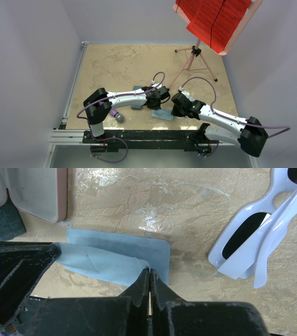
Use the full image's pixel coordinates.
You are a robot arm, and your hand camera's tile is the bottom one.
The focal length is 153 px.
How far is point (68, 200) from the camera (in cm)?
17.6
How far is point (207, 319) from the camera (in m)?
0.03
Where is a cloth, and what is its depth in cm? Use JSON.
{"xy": [116, 255], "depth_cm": 17.3}
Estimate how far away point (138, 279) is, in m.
0.11
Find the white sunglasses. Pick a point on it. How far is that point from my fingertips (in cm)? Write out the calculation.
Where the fingertips would meet: pixel (149, 281), depth ≈ 14.8 cm
White sunglasses: pixel (252, 238), depth ≈ 11.6 cm
Forward = object depth − fingertip depth = 11.6 − 14.8 = -3.2 cm
Right of the fingertips ≈ 8.0 cm
Down from the fingertips ≈ -3.8 cm
Total distance = √(forward² + right² + down²) = √((-3.2)² + 8.0² + (-3.8)²) = 9.4 cm
